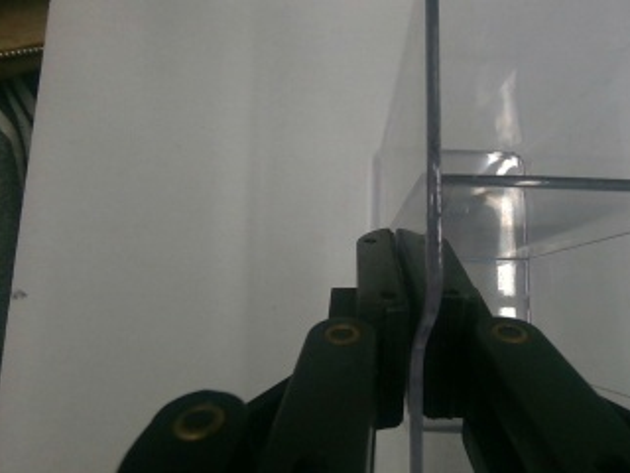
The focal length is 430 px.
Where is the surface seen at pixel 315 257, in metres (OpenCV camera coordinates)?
(0.001, 0.008, 0.166)

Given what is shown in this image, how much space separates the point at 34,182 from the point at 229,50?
0.306 ft

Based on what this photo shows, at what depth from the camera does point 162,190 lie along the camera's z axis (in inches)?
6.83

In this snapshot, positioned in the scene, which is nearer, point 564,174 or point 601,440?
point 601,440

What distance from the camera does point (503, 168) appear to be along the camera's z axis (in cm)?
16.6

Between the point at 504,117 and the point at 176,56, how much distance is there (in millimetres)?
138

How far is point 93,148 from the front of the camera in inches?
6.99

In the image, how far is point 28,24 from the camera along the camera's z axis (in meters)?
0.192

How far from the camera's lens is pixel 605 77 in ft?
0.556

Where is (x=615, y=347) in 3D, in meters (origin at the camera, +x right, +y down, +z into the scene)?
(0.115, 0.043, 0.154)

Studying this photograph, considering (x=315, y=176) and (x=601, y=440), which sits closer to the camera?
(x=601, y=440)

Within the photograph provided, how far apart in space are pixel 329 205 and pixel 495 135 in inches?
2.90

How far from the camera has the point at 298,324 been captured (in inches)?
6.41

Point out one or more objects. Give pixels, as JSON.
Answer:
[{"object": "box wall", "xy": [432, 148]}]

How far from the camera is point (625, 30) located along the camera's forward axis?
0.172m

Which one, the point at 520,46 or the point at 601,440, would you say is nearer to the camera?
the point at 601,440

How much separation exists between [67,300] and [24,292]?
0.017 meters

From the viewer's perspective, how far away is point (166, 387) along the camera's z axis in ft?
0.533
